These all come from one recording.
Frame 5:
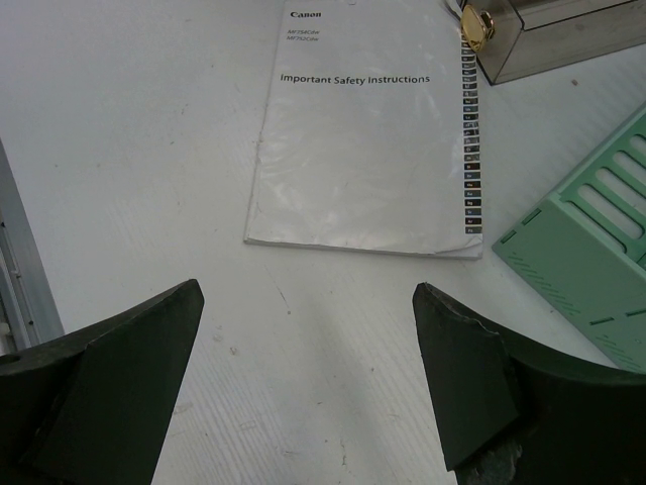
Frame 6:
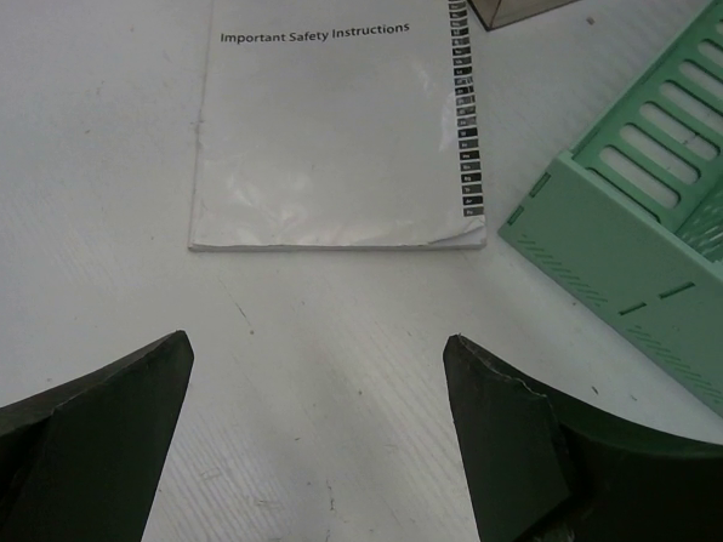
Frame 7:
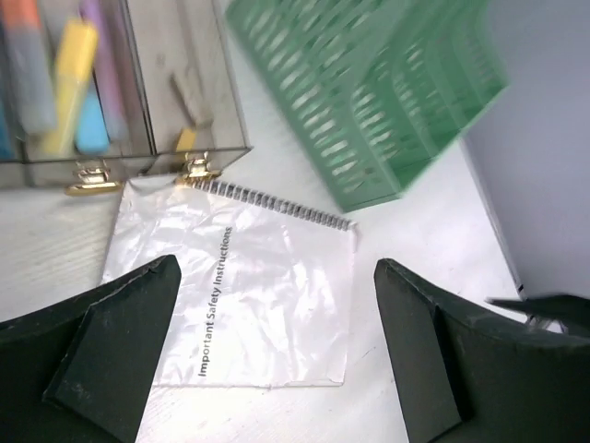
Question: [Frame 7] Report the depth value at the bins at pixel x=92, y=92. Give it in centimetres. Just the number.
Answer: 27.8

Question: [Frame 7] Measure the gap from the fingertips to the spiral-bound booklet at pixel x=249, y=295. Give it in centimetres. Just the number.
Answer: 20.4

